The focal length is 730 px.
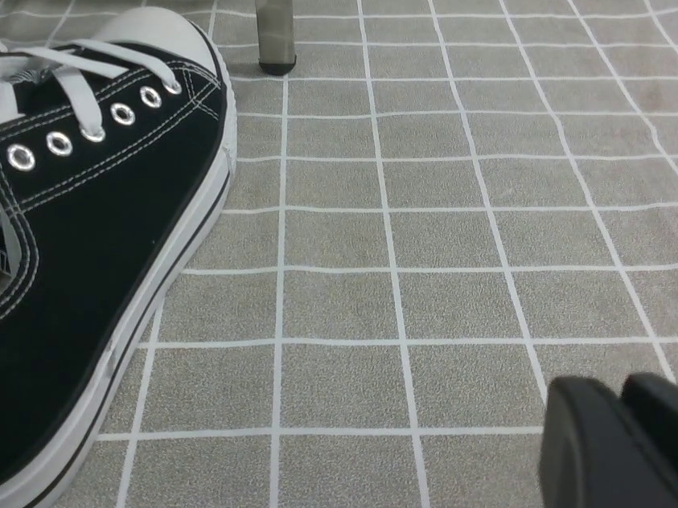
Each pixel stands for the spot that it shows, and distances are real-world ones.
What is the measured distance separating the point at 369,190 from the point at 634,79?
7.43 inches

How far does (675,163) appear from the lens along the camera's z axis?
14.72 inches

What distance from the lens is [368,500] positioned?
9.25 inches

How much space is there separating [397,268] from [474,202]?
0.060 meters

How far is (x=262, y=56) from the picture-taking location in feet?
1.363

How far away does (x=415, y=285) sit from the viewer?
1.000ft

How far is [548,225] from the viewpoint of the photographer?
33.6 cm

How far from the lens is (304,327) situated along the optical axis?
286 mm

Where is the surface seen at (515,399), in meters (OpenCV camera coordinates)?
(0.064, 0.052, 0.266)

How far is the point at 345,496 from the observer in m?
0.236

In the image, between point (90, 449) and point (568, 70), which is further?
point (568, 70)

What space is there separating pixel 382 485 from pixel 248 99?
240 mm

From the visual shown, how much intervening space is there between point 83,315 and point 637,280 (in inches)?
8.77

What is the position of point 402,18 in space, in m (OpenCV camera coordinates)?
(0.041, -0.153, 0.478)

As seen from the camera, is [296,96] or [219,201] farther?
[296,96]

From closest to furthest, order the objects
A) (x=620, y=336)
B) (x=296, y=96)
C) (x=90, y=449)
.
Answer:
(x=90, y=449)
(x=620, y=336)
(x=296, y=96)

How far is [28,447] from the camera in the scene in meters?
0.205

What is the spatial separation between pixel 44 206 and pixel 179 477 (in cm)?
9.9

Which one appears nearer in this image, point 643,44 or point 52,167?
point 52,167

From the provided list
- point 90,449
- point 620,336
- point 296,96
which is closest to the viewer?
point 90,449

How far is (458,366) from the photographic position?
27.6 centimetres

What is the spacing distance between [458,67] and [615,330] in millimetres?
206

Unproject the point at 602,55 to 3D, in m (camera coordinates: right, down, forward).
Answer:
(0.159, -0.120, 0.452)
